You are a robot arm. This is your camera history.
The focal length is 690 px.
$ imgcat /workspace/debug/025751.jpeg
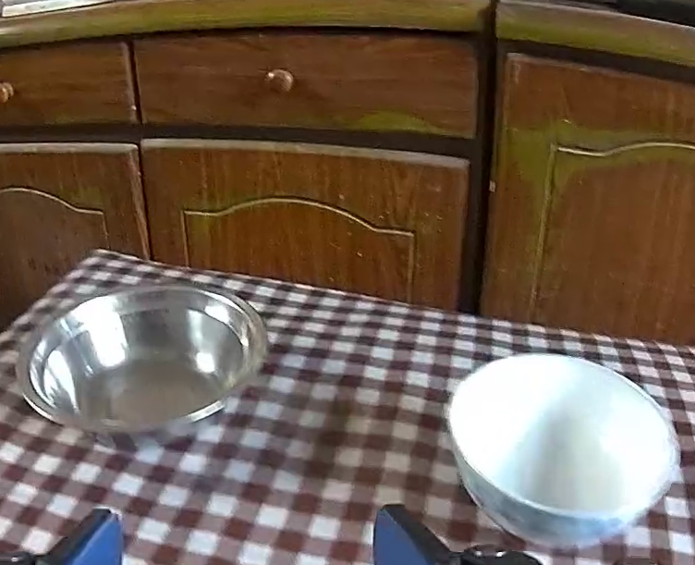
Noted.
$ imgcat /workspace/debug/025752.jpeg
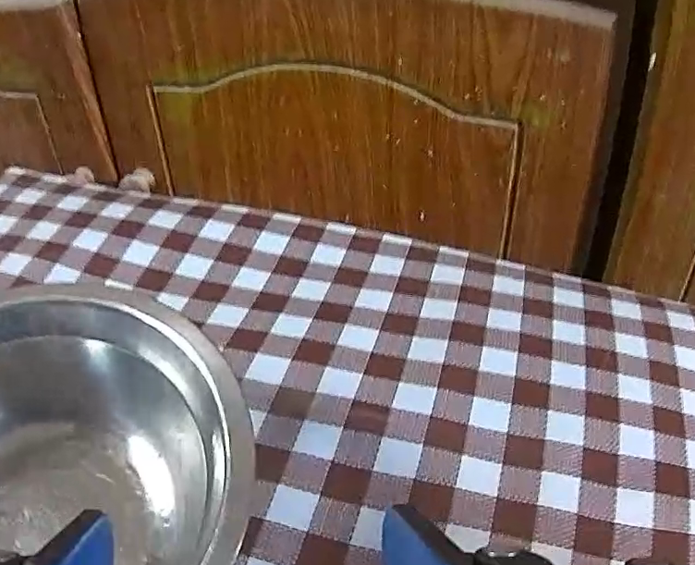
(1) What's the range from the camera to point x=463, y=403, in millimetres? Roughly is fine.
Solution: 272
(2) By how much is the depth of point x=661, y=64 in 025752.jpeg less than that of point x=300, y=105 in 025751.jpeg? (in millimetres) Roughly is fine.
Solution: 333
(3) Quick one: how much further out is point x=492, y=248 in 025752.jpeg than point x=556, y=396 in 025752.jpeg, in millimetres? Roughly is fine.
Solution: 218
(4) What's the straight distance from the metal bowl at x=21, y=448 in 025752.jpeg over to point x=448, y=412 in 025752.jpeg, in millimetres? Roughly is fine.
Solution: 172
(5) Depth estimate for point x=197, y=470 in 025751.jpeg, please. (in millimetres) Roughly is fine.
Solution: 412
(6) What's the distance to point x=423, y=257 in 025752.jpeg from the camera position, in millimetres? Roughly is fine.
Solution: 359
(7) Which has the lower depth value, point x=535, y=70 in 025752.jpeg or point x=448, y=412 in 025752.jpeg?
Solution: point x=448, y=412 in 025752.jpeg
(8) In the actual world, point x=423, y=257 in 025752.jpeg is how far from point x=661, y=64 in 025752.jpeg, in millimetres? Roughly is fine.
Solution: 188
